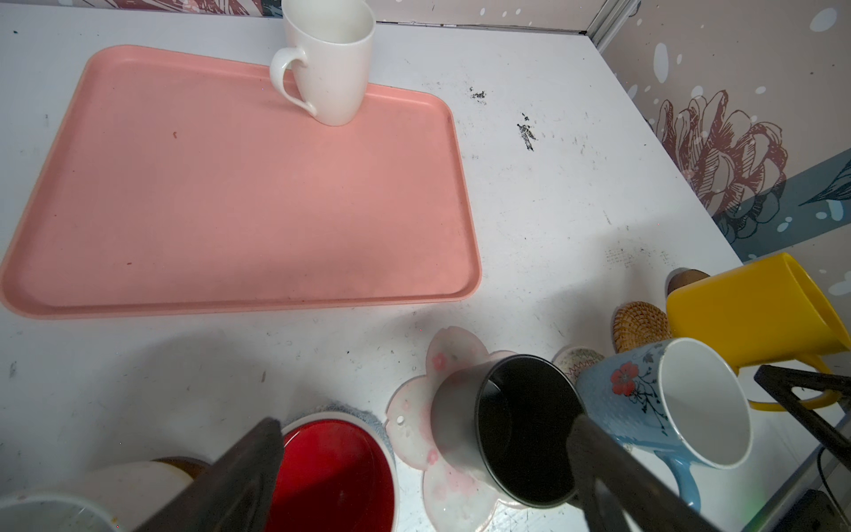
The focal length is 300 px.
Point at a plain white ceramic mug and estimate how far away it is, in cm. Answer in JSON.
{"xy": [329, 26], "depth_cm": 30.5}
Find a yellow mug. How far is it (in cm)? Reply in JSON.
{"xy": [758, 311], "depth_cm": 24.6}
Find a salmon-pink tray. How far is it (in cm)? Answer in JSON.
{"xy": [205, 202], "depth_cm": 28.0}
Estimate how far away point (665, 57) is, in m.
0.557
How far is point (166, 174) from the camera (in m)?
0.280
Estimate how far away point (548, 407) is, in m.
0.224
